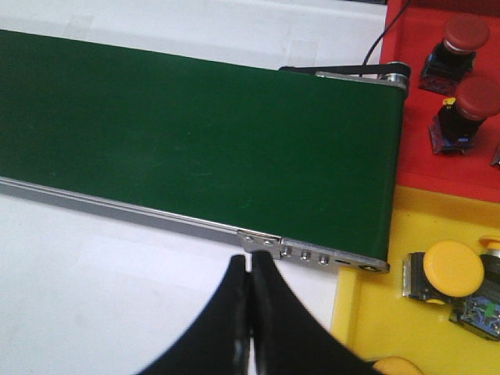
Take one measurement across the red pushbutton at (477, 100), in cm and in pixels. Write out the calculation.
Physical span ≈ 3.5 cm
Opposite edges: (477, 76), (477, 119)
Span in the image = 119 − 76 = 43 px
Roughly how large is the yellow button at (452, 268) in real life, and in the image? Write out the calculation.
Physical span ≈ 3.6 cm
Opposite edges: (434, 287), (471, 250)
Span in the image = √((471 − 434)² + (287 − 250)²) = 52 px
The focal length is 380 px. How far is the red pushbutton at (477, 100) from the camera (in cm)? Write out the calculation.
Distance from the camera = focal length × physical span / span in the image = 380 × 3.5 / 43 = 30.9 cm
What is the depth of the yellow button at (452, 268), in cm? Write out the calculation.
Distance from the camera = focal length × physical span / span in the image = 380 × 3.6 / 52 = 26.3 cm
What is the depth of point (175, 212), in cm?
30.2
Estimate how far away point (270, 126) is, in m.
0.322
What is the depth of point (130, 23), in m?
0.485
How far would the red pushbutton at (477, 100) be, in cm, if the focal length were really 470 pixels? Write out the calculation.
Distance from the camera = focal length × physical span / span in the image = 470 × 3.5 / 43 = 38.3 cm
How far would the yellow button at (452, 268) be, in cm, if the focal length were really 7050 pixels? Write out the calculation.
Distance from the camera = focal length × physical span / span in the image = 7050 × 3.6 / 52 = 488.1 cm
